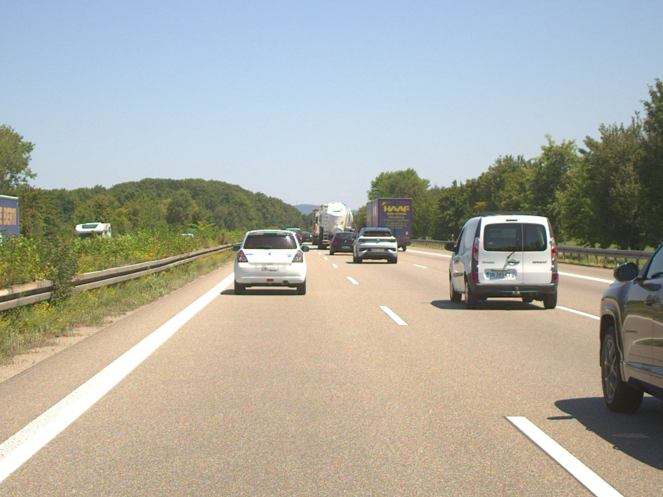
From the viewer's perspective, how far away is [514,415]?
41.5 ft

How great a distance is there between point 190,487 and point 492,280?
1881cm

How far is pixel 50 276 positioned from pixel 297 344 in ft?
14.5

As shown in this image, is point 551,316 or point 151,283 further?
point 151,283

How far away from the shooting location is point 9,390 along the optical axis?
46.5ft

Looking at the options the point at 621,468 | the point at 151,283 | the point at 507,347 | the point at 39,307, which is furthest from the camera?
the point at 151,283

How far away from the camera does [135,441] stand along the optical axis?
10.8 metres

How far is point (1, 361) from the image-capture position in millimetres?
16690

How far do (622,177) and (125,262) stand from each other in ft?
166

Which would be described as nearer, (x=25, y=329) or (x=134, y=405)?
(x=134, y=405)

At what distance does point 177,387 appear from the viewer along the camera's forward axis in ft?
47.9

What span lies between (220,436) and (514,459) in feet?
7.48

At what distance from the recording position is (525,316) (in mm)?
26595

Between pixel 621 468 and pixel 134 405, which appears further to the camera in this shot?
pixel 134 405

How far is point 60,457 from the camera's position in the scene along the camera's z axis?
1003cm

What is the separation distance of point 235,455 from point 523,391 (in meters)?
4.81

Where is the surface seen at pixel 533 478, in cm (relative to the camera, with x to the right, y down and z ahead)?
(126, 142, 944)

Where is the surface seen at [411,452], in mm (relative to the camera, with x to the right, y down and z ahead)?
(550, 1398, 10505)

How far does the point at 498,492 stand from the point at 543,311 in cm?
1955

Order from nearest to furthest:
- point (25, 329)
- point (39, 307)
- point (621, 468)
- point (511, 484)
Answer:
point (511, 484) → point (621, 468) → point (25, 329) → point (39, 307)

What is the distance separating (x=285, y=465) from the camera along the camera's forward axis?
984 centimetres

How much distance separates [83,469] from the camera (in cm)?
961

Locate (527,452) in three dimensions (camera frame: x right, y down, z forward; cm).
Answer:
(134, 139, 1044)
